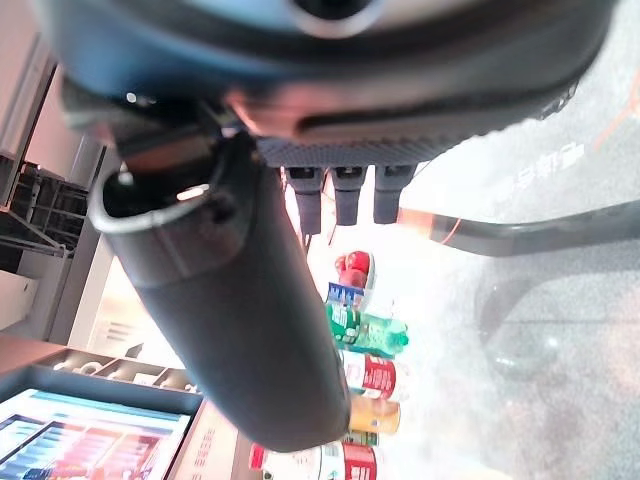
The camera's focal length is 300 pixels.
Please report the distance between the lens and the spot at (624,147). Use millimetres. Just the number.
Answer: 255
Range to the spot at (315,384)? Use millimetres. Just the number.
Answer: 97
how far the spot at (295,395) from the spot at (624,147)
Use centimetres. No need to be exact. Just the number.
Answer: 34
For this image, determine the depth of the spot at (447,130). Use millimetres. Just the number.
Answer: 58
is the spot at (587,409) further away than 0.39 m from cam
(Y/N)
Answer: N
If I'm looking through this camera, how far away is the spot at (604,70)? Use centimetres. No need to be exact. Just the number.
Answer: 29
